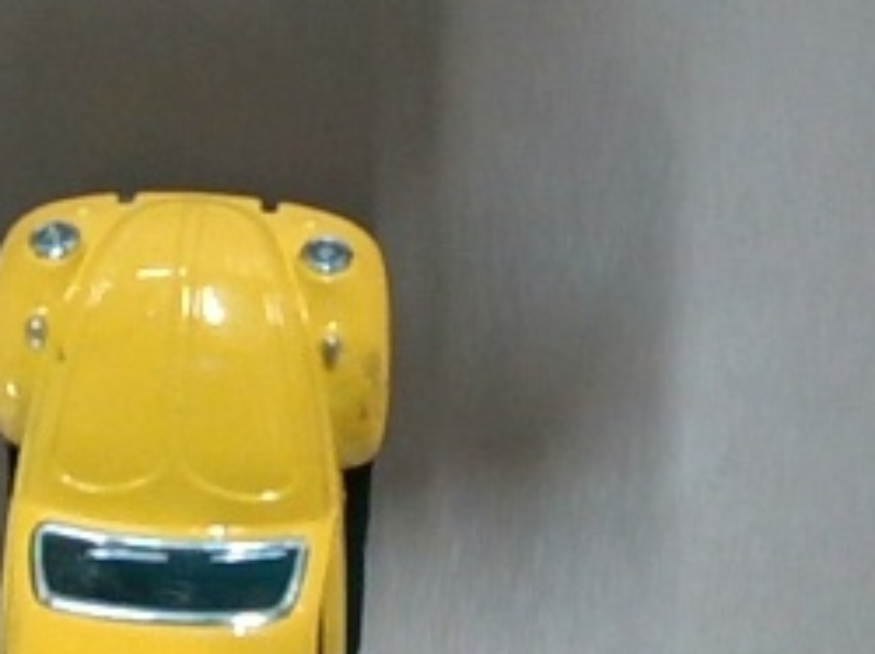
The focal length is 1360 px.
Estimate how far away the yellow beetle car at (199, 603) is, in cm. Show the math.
Actual size ≈ 3.8 cm
Edge pixels: (1, 603), (355, 603)
Size in pixels = 355 - 1 = 354 px
Depth = focal length · actual size / size in pixels = 1360 · 3.8 / 354 = 14.6 cm
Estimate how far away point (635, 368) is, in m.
0.160
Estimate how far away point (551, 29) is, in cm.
15.3
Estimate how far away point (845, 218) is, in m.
0.155
